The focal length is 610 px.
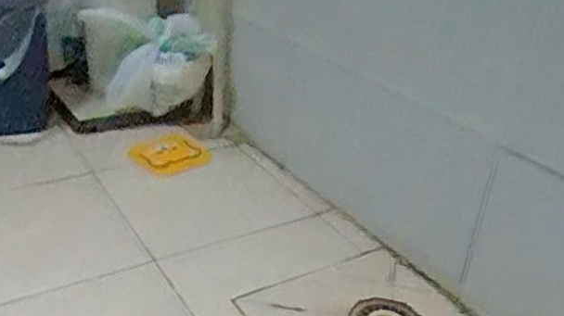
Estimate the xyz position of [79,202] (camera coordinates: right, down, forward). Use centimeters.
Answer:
(-32.5, 7.1, 97.7)

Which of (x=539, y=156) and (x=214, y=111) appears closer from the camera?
(x=539, y=156)

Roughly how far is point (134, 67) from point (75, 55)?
5.57 inches

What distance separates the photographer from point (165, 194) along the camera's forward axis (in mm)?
1046

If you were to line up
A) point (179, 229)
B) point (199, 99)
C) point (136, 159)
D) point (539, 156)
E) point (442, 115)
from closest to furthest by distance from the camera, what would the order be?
point (539, 156)
point (442, 115)
point (179, 229)
point (136, 159)
point (199, 99)

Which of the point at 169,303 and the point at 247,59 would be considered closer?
the point at 169,303

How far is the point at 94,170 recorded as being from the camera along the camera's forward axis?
1069 millimetres

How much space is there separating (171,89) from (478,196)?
2.110ft

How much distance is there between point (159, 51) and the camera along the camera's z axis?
119.3 centimetres

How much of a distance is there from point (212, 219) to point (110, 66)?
17.18 inches

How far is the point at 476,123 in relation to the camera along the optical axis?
28.11 inches

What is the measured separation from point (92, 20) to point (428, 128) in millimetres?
757

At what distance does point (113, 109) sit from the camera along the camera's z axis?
1.24 metres

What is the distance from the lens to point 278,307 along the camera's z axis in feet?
2.69

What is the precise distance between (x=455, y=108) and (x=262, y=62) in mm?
541

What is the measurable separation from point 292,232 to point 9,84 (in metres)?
0.69

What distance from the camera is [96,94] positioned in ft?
4.09

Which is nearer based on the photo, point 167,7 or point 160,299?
point 160,299

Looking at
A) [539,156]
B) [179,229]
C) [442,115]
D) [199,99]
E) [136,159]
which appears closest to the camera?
[539,156]

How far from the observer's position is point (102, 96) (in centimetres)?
123.9

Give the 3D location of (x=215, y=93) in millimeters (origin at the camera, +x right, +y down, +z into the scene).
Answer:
(-134, -131, 1226)

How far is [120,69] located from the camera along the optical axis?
1.23 meters

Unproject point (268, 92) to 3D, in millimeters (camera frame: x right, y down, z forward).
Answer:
(-27, -134, 1239)
